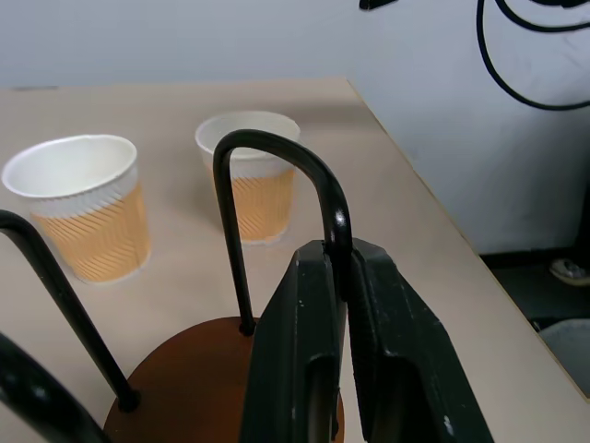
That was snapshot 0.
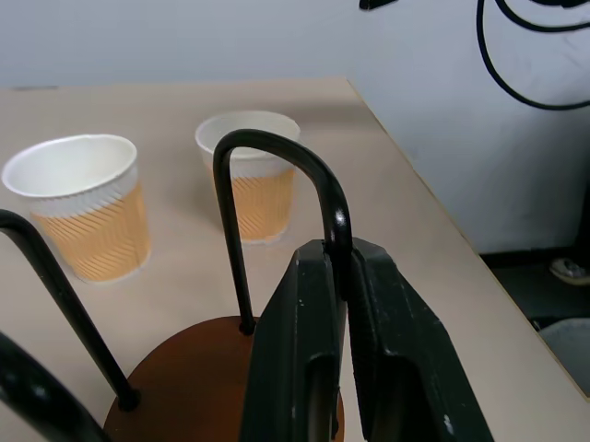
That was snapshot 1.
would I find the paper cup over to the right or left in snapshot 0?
left
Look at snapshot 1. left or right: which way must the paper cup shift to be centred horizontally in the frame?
right
